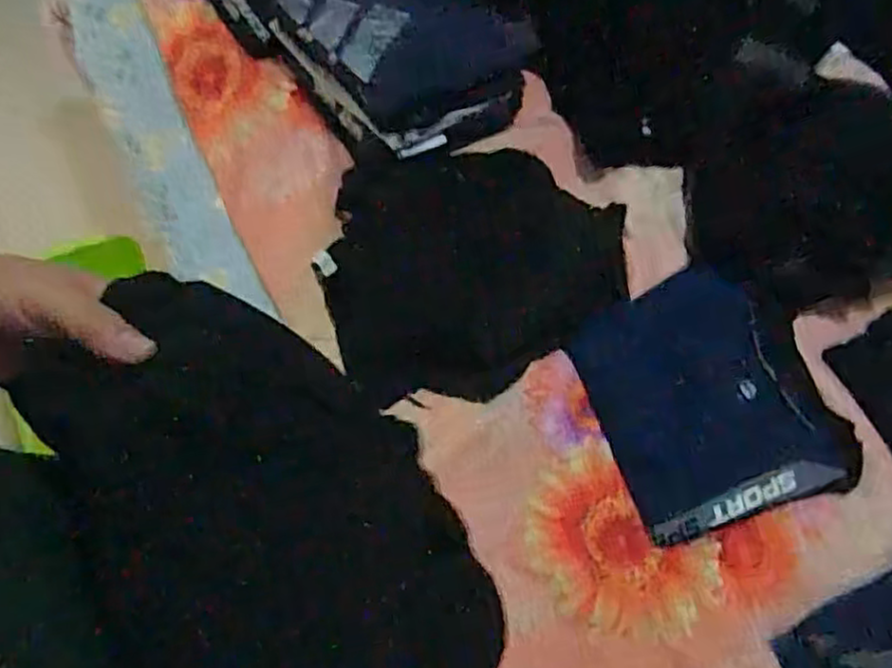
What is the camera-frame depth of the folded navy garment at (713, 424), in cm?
93.0
